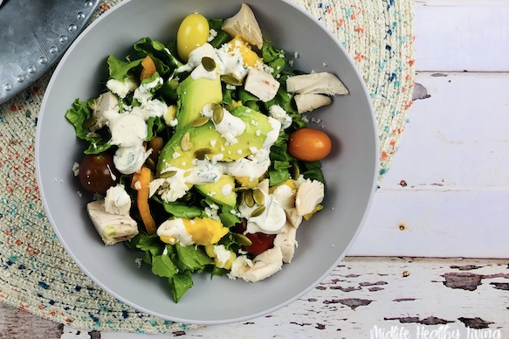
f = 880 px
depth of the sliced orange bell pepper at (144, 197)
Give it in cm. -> Its depth is about 52.7cm.
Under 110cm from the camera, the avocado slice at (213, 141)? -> yes
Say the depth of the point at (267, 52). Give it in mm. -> Around 546mm.
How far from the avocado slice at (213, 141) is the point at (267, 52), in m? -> About 0.072m, straight-line.
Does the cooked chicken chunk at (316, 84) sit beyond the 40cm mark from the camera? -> yes
